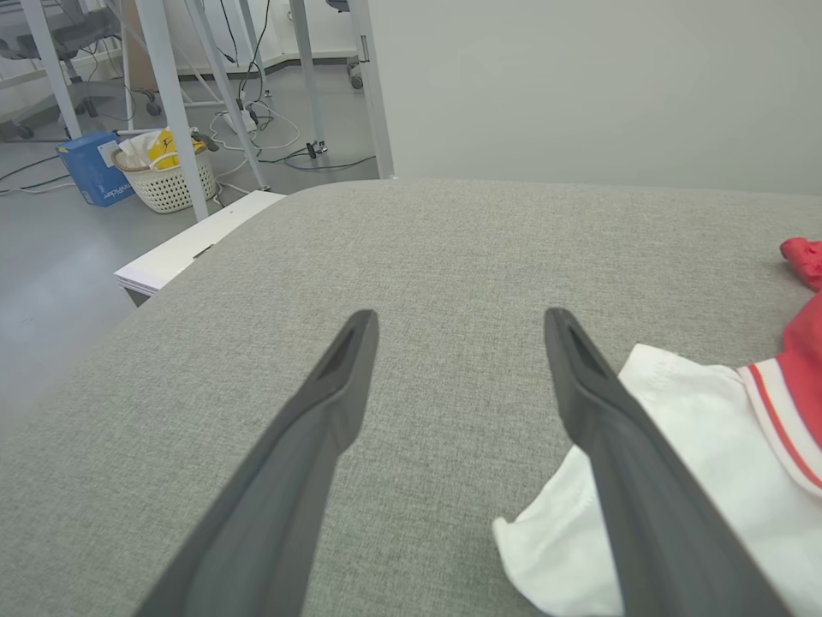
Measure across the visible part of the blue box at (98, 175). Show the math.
Real span ≈ 22.0 cm
Opposite edges: (83, 135), (110, 204)
Span in pixels = √((110 - 83)² + (204 - 135)²) = 74 px
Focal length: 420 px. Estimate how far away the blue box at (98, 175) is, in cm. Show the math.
Depth = focal length · real span / span in pixels = 420 · 22.0 / 74 = 124.9 cm
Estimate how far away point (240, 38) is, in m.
2.418
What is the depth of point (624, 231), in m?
0.304
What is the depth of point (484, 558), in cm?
15.2
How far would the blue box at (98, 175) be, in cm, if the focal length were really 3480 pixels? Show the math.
Depth = focal length · real span / span in pixels = 3480 · 22.0 / 74 = 1034.6 cm
